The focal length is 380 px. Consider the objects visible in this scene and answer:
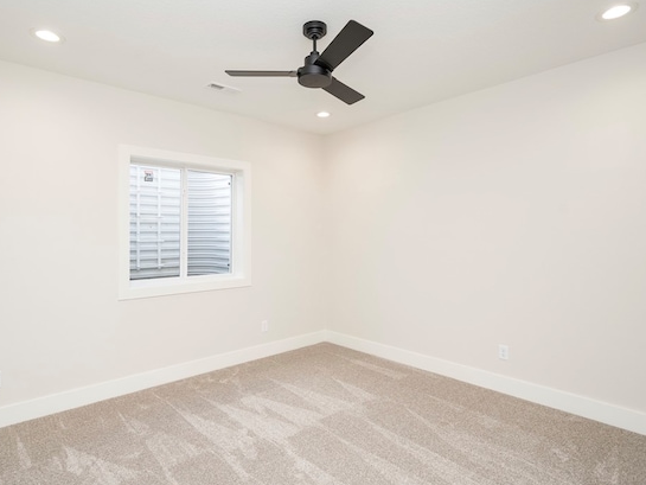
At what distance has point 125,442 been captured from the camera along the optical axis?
2.49m

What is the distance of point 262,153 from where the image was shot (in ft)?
14.2

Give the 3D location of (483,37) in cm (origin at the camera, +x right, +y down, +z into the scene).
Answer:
(105, -135, 257)

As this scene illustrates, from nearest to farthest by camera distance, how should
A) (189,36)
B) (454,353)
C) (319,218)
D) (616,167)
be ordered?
1. (189,36)
2. (616,167)
3. (454,353)
4. (319,218)

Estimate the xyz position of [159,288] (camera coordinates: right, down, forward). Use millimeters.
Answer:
(-1529, 431, 3506)

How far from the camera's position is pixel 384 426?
279 centimetres

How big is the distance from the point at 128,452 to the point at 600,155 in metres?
3.87

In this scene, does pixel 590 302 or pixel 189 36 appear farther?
pixel 590 302

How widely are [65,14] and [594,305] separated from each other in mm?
4037

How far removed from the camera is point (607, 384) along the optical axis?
2.92m

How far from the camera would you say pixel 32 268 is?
9.25ft

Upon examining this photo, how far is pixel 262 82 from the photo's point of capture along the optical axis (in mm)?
3191

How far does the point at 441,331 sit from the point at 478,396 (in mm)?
697

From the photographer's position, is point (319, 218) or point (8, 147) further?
point (319, 218)

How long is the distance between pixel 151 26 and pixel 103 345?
2.51 metres

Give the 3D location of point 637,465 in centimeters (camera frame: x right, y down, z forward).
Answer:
(186, 132, 237)

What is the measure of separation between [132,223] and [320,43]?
8.07 ft

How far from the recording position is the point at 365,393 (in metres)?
3.36

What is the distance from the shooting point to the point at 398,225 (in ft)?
13.8

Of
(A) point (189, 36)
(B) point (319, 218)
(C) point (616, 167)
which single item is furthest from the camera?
(B) point (319, 218)

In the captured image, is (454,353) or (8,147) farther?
(454,353)

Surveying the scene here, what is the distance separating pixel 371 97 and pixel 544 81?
55.3 inches

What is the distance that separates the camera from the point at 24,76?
2.79 meters
